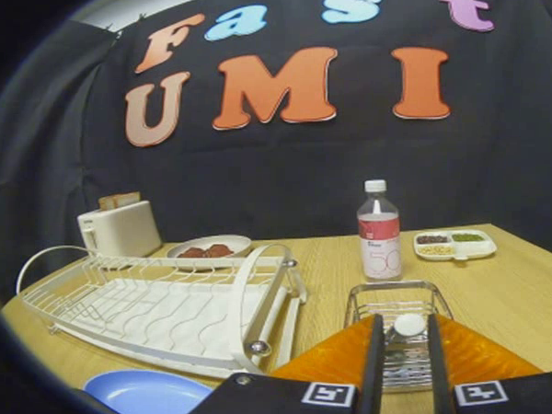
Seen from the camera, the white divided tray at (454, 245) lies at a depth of 0.479 m.
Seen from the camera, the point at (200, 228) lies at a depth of 0.816 m.
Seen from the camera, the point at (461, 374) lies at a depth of 0.068 m.
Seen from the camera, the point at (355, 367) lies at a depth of 0.089 m.
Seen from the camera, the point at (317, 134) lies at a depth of 0.698 m.
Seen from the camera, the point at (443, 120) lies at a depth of 0.619 m.
